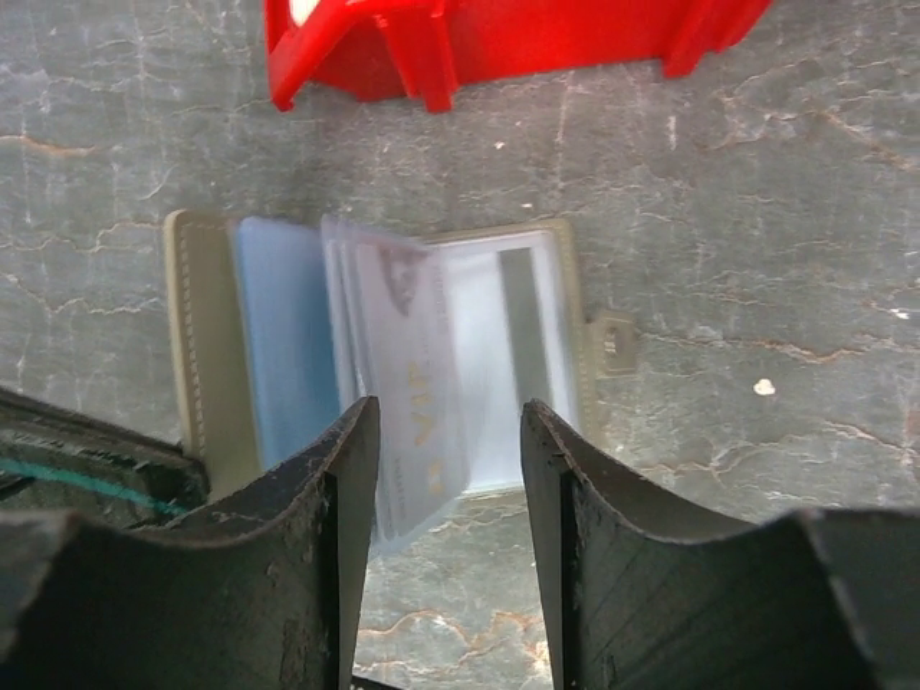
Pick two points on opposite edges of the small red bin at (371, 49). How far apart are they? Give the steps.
Real size ≈ 14.6 cm
Opposite edges: (269, 56), (702, 56)
Apparent size = 702 - 269 = 433 px
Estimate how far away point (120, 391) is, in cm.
23.3
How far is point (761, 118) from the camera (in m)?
0.210
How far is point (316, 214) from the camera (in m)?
0.225
